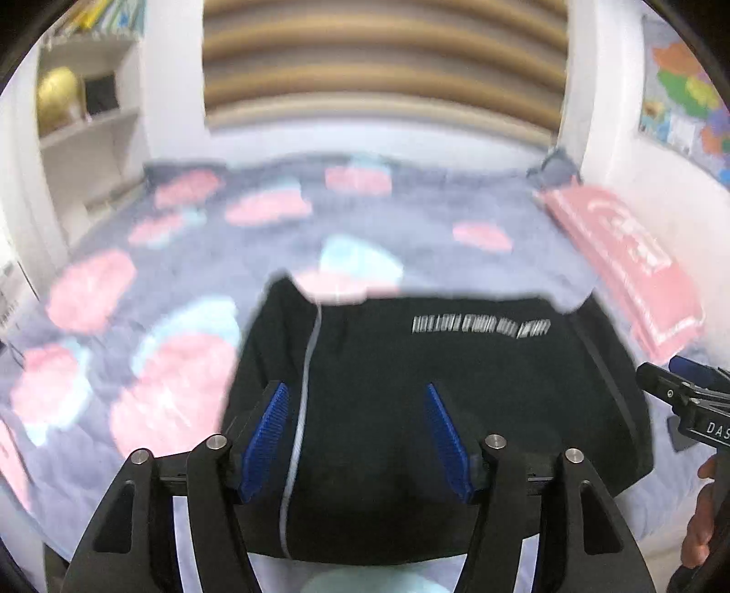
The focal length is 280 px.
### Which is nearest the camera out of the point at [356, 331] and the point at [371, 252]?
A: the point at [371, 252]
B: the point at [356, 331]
B

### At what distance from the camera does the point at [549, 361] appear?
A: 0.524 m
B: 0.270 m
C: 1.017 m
B

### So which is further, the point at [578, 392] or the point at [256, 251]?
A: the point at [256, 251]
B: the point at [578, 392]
A

